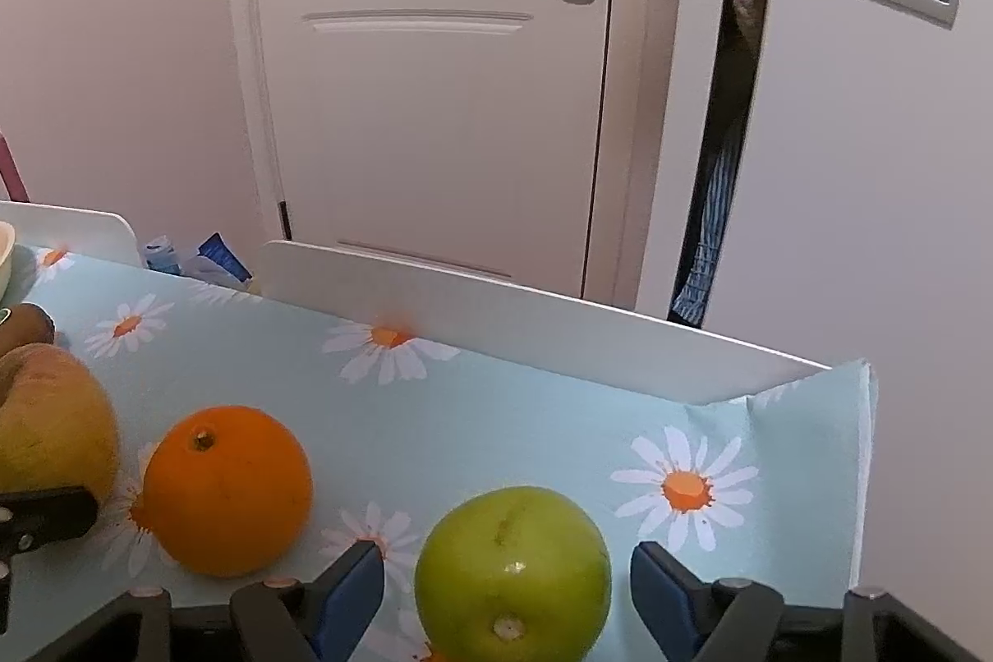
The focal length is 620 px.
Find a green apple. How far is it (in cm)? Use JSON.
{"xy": [512, 581], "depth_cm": 13.7}
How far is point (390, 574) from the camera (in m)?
0.19
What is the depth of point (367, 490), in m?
0.22
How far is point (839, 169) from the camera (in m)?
0.22
